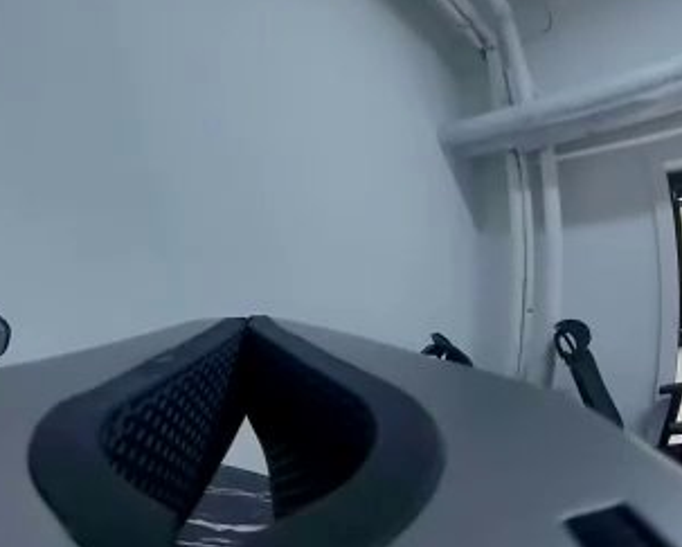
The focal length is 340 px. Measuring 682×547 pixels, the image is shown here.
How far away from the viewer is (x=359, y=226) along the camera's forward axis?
1.375m

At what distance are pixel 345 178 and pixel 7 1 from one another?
1259 millimetres

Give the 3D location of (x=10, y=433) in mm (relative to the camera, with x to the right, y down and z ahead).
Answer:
(-52, 33, 43)

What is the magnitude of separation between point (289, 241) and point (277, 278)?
12.3cm

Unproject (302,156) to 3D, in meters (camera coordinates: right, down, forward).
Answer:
(-0.125, -0.400, 1.137)

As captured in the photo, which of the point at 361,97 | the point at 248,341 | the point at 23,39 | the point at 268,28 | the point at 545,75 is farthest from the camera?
the point at 545,75

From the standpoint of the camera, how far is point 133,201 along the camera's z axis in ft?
2.420

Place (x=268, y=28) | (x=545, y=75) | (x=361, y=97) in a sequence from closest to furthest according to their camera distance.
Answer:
(x=268, y=28) < (x=361, y=97) < (x=545, y=75)

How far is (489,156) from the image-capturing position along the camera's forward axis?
210.9cm

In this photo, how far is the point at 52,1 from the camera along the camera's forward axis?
1.522 feet

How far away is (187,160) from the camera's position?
83.1cm

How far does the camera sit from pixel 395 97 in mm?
1552

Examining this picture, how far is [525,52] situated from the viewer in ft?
5.928

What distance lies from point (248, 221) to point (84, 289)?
1.636ft

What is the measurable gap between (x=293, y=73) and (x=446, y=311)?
1.449m

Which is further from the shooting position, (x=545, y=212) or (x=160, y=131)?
(x=545, y=212)

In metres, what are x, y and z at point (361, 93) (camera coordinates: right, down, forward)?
(0.118, -0.765, 1.360)

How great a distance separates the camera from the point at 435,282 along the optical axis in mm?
1834

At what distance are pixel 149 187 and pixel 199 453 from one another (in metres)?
0.848

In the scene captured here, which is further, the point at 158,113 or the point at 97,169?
the point at 158,113

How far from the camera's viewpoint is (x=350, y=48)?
51.27 inches

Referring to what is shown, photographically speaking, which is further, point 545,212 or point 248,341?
point 545,212

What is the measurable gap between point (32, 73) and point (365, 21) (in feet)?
4.895
